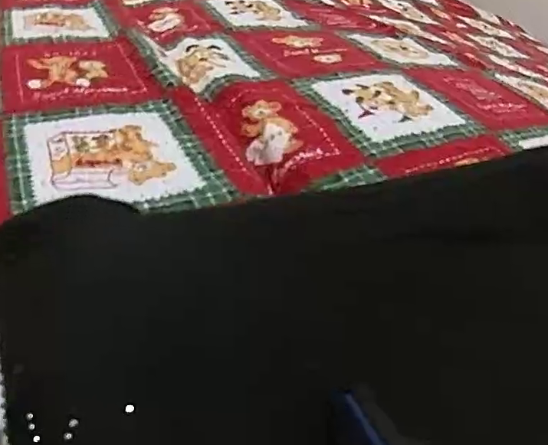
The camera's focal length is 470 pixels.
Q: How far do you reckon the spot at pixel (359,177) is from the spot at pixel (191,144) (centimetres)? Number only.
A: 8.1
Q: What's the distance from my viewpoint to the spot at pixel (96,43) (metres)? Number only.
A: 0.295
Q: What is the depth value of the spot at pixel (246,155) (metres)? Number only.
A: 0.231
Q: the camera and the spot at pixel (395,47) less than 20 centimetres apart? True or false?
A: false
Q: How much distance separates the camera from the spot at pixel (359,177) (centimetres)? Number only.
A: 21.4
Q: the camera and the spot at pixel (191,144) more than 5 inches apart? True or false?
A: true
